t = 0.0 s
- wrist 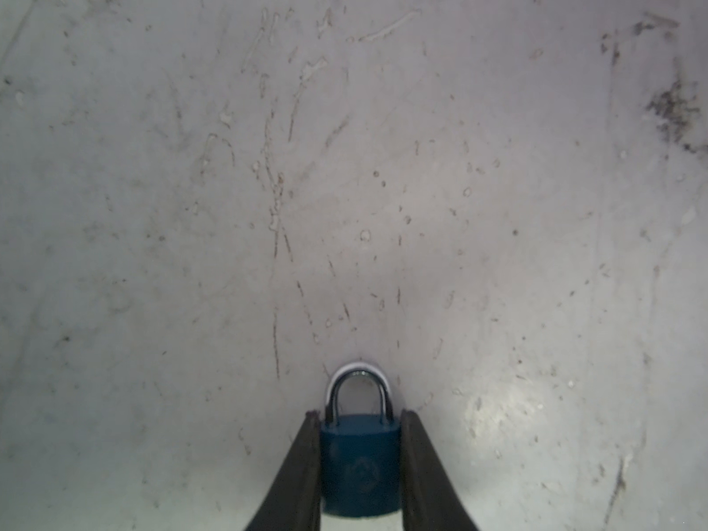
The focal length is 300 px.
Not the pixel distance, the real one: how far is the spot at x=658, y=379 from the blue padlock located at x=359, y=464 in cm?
10 cm
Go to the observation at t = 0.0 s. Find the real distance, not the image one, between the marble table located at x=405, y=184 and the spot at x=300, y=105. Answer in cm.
4 cm
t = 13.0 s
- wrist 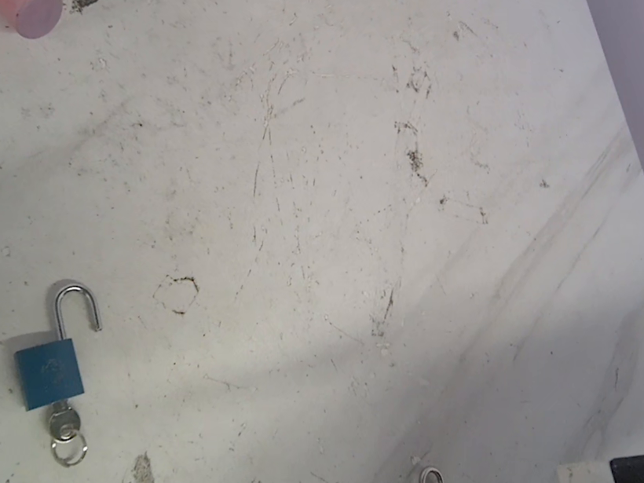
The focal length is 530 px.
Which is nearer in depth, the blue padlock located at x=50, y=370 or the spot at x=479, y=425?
the blue padlock located at x=50, y=370
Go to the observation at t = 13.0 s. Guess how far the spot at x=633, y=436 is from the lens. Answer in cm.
47 cm
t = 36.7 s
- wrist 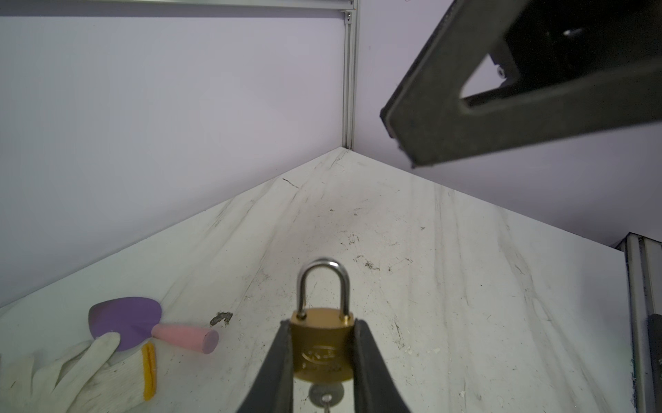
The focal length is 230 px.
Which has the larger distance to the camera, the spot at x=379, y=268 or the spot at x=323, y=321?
the spot at x=379, y=268
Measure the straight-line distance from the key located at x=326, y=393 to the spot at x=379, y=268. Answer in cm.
34 cm
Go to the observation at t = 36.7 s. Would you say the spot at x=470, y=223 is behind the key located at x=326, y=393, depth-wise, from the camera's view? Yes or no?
yes
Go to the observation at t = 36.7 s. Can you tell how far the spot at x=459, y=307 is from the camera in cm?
36 cm
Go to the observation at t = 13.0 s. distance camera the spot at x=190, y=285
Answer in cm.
28 cm
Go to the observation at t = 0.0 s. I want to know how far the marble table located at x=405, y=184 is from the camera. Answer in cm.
9 cm
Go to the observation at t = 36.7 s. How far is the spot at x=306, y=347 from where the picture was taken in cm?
9 cm
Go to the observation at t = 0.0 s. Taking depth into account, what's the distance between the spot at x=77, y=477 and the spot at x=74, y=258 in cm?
7 cm
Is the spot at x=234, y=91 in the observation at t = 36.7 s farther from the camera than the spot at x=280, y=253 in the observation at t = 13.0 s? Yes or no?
yes
